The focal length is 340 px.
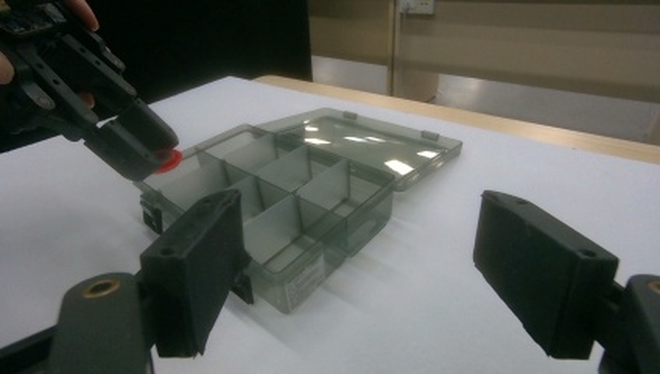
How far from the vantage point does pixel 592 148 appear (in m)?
0.40

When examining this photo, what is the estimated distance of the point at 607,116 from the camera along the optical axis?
193.3 cm

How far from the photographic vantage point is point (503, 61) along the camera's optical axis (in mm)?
1509

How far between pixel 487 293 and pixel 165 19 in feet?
3.61

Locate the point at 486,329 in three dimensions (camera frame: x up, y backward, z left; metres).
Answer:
(-0.085, -0.203, -0.095)

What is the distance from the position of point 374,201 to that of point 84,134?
189mm

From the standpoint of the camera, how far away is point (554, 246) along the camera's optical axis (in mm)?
68

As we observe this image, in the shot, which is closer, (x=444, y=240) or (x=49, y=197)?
(x=444, y=240)

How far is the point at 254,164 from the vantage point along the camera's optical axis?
1.129 feet

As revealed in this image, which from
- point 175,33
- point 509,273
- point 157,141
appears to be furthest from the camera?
point 175,33

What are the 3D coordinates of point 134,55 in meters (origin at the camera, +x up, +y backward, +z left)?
(0.367, -0.932, 0.540)

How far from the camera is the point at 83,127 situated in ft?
0.63

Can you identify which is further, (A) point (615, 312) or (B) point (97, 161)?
(B) point (97, 161)

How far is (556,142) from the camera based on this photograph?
0.42 meters

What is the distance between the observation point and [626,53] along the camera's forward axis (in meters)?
1.25

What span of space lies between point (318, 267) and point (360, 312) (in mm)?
39

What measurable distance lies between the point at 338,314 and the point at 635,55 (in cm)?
161.3

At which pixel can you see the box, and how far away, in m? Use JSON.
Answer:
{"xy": [296, 194], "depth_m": 0.258}
